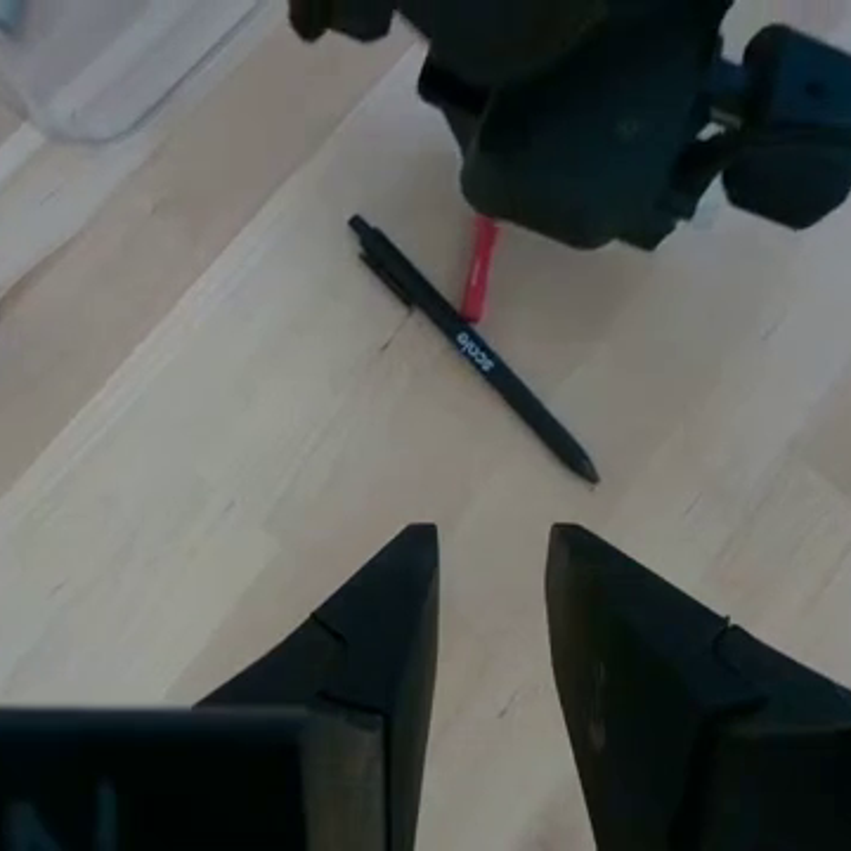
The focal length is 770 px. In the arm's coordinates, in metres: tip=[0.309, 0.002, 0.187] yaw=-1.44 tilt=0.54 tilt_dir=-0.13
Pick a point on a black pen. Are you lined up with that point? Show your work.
Black pen: pixel (384, 258)
Going straight down, the gripper lands at: (374, 568)
Error right in the picture ≈ 0.001 m
Error up in the picture ≈ 0.124 m
Picture right, in the arm's axes = (cos(yaw), sin(yaw)) = (cos(-1.44), sin(-1.44)) = (0.130, -0.991)
Picture up, in the arm's axes = (-sin(yaw), cos(yaw)) = (0.991, 0.130)
Move = error right × picture right + error up × picture up = 0.001 × (0.130, -0.991) + 0.124 × (0.991, 0.130) = (0.123, 0.015) m
New position = tip + move = (0.309, 0.002) + (0.123, 0.015) = (0.432, 0.017) m
Length of the move = √(0.123² + 0.015²) = 0.124 m
Lined up (within 0.02 m)? 0.124 ≥ 0.02, so no
